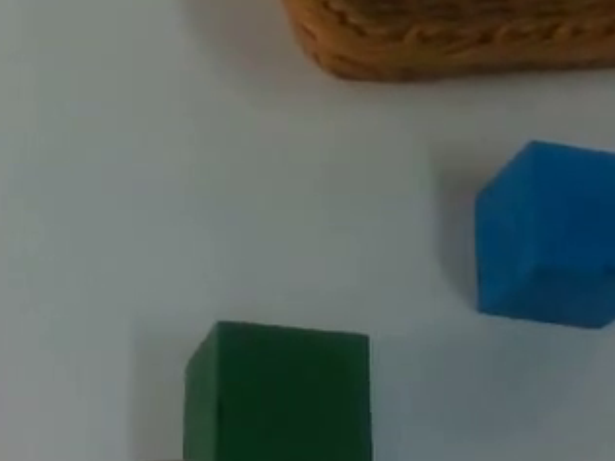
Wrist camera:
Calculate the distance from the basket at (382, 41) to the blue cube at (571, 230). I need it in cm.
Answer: approximately 9.2 cm
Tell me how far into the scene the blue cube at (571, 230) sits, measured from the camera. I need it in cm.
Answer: approximately 41.8 cm
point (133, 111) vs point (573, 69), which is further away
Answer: point (573, 69)
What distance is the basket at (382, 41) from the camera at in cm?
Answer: approximately 40.8 cm
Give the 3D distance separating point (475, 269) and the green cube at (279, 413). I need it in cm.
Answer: approximately 12.9 cm
